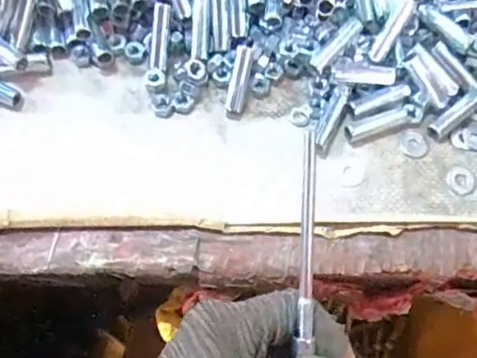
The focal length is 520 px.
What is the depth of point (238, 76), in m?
0.333
